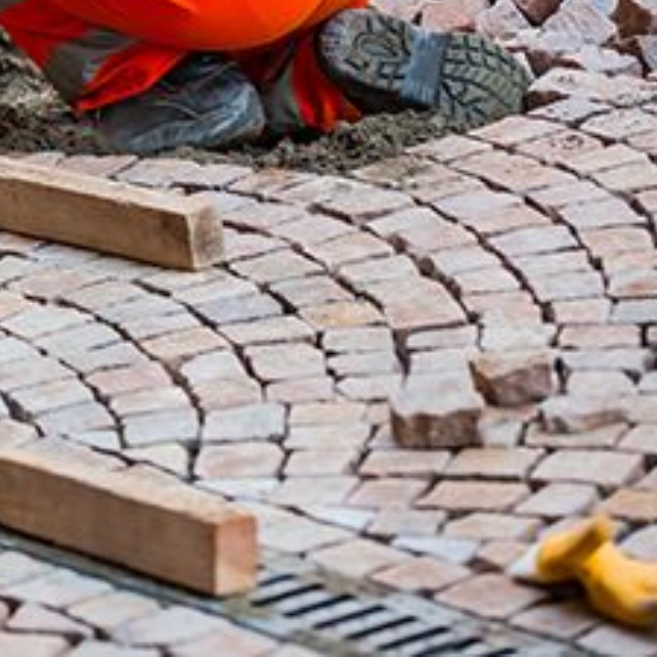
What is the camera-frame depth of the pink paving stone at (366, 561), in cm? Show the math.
Edge pixels: (310, 557), (408, 557)
True size parallel to the image plane ≈ 14.6 cm
Size in the image = 408 - 310 = 98 px
Focal length ≈ 2850 px
Distance = focal length * true size / size in the image = 2850 * 14.6 / 98 = 424.6 cm
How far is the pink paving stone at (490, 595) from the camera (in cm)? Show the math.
Edge pixels: (435, 598), (544, 592)
True size parallel to the image plane ≈ 15.6 cm
Size in the image = sqrt((544 - 435)^2 + (598 - 592)^2) = 109 px
Distance = focal length * true size / size in the image = 2850 * 15.6 / 109 = 407.9 cm
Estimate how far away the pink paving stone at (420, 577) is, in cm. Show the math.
Edge pixels: (370, 575), (470, 574)
True size parallel to the image plane ≈ 14.6 cm
Size in the image = sqrt((470 - 370)^2 + (575 - 574)^2) = 100 px
Distance = focal length * true size / size in the image = 2850 * 14.6 / 100 = 416.1 cm
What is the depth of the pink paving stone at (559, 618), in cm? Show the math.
Edge pixels: (515, 615), (589, 630)
True size parallel to the image plane ≈ 10.6 cm
Size in the image = sqrt((589 - 515)^2 + (630 - 615)^2) = 76 px
Distance = focal length * true size / size in the image = 2850 * 10.6 / 76 = 397.5 cm
